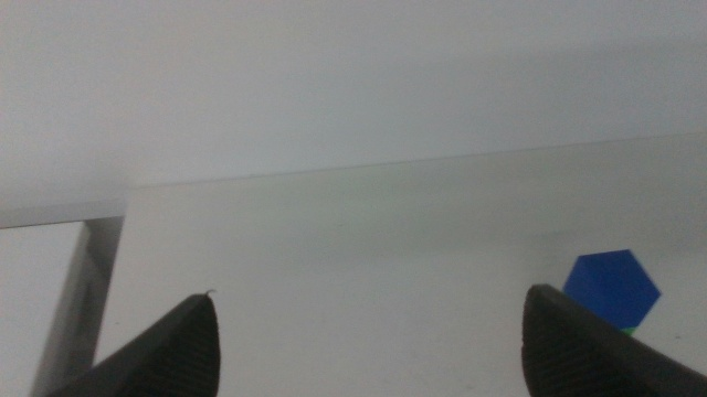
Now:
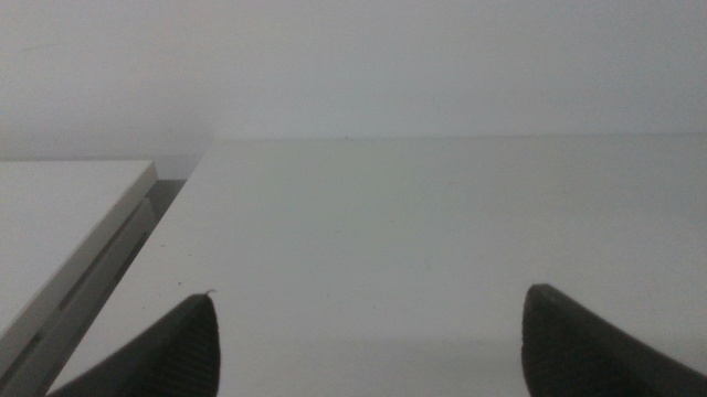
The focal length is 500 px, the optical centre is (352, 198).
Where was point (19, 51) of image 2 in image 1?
out of view
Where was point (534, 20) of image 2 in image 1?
[404, 79]
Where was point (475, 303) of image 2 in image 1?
[361, 347]
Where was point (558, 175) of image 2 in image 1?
[428, 203]
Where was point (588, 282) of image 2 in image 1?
[437, 316]
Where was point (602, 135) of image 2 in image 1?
[466, 151]
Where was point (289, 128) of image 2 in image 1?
[208, 172]
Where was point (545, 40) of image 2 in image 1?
[414, 92]
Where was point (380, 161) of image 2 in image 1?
[290, 200]
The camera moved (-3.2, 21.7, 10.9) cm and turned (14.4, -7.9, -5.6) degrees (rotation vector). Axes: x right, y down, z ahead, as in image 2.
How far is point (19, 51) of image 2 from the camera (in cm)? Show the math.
Same point in image 1: out of view, so can't triangulate
Depth: about 57.5 cm
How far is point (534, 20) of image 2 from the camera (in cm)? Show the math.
Same point in image 1: (404, 79)
Lens distortion: small
Without the rotation = (404, 79) rotated by (-14.4, 7.9, 5.6) degrees = (478, 214)
Parallax in y = 214 - 20 = 194 px
Pixels from centre = 214 - 198 = 16 px
Depth = (focal length * move down - pixels from centre * move ahead) / parallax = (500 * 21.7 - 16 * 10.9) / 194 = (10850 - 174.4) / 194 = 10675.6 / 194 = 55.0 cm
